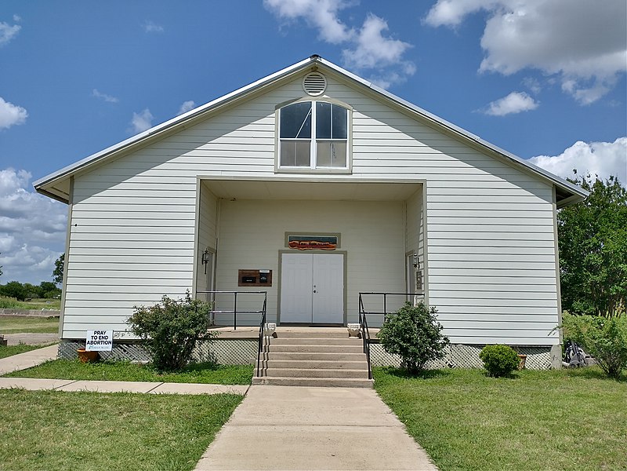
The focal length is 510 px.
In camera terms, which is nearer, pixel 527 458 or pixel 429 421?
pixel 527 458

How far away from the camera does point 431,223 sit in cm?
1288

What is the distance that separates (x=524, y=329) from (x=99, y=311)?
34.2ft

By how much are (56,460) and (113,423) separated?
4.86ft

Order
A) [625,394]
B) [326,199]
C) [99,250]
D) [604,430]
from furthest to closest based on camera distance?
[326,199] → [99,250] → [625,394] → [604,430]

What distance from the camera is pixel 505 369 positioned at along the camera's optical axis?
11.2m

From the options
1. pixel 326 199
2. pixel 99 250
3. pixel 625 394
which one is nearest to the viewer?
pixel 625 394

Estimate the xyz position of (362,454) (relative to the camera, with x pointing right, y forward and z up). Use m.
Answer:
(0.56, 5.89, -2.51)

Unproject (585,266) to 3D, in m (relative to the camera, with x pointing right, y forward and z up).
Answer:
(10.20, 19.20, -1.16)

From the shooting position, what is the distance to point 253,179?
12.9m

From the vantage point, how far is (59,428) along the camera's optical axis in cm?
662

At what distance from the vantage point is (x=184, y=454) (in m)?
5.69

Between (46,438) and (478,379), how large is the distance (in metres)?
8.31

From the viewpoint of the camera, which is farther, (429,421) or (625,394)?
(625,394)

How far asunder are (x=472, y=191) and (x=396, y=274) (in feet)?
12.1

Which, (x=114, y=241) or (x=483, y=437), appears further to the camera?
(x=114, y=241)

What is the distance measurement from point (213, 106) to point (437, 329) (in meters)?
7.62

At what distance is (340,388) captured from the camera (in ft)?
33.6

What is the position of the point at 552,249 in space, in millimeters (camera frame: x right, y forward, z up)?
(5975, 12797, -342)

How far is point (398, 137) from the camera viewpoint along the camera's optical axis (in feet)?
43.0

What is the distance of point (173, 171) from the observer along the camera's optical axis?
12.9 metres

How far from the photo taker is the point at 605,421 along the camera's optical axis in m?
7.38

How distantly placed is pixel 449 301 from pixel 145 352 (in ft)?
24.7
